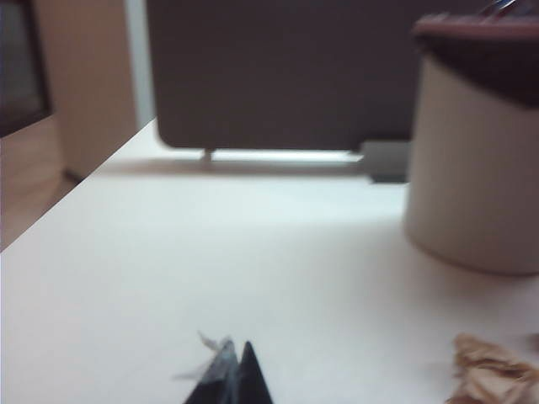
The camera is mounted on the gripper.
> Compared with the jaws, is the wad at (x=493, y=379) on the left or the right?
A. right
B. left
A.
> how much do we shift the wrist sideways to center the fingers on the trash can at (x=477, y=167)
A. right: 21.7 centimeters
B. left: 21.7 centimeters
A.
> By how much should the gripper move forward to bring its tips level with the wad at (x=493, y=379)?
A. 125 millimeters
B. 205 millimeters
A.
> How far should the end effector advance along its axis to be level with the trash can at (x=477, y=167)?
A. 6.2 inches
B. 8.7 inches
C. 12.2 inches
C.
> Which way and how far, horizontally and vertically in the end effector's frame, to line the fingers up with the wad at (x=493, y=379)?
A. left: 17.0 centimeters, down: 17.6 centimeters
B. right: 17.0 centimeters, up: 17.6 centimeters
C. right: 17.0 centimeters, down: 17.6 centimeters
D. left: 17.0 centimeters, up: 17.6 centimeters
C.
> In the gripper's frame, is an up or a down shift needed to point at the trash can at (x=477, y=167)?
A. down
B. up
A.
